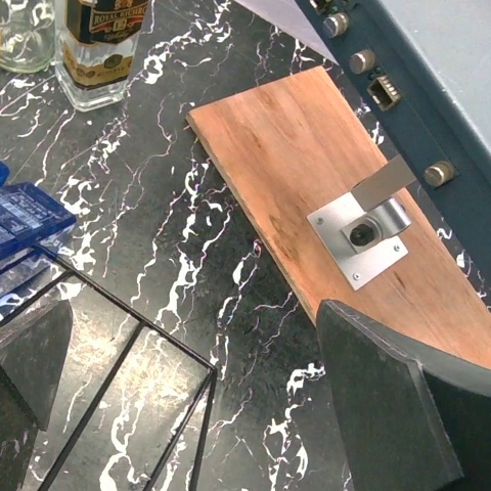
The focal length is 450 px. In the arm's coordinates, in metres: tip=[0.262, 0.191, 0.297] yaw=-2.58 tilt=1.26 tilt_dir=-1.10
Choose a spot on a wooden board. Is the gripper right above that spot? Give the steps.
Wooden board: pixel (289, 147)
Where the gripper would land: (108, 380)
Offset right in the image: about 0.196 m
Offset up in the image: about 0.271 m
Image right, in the arm's axes = (cos(yaw), sin(yaw)) = (cos(-2.58), sin(-2.58)) = (-0.846, -0.533)
Image up, in the arm's axes = (-sin(yaw), cos(yaw)) = (0.533, -0.846)
Move = offset right * image right + offset up * image up = 0.196 * (-0.846, -0.533) + 0.271 * (0.533, -0.846) = (-0.021, -0.334) m
New position = tip + move = (0.262, 0.191) + (-0.021, -0.334) = (0.241, -0.143) m
Length of the move = sqrt((-0.021)^2 + (-0.334)^2) = 0.335 m
Lined up (within 0.02 m)? 0.335 >= 0.02, so no
